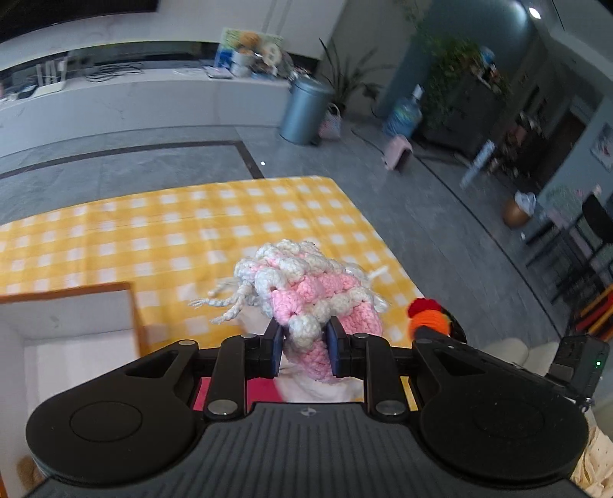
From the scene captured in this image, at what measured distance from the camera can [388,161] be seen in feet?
6.178

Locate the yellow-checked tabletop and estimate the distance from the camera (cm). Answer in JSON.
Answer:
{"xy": [153, 230], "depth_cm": 43.9}

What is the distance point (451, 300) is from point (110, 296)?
4.295ft

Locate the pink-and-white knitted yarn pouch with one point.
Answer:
[307,303]

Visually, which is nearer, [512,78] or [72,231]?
[72,231]

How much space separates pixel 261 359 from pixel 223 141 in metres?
1.564

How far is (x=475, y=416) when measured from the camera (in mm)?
50

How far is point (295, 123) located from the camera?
1581 mm

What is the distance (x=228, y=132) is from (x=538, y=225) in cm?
317.9

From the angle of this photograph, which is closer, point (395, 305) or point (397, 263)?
point (395, 305)

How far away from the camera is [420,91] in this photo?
2.101 meters

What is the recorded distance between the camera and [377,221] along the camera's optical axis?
4.605 ft

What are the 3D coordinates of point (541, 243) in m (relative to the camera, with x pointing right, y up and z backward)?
(2.369, 0.135, -2.180)

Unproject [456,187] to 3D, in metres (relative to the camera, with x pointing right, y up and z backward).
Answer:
(1.278, 0.587, -2.174)

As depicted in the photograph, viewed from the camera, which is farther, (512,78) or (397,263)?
(512,78)

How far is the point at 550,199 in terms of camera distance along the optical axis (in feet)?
9.751

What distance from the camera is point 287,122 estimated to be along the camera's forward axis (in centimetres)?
160.6

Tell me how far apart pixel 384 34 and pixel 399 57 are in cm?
29.6

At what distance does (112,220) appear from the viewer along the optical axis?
42.0cm
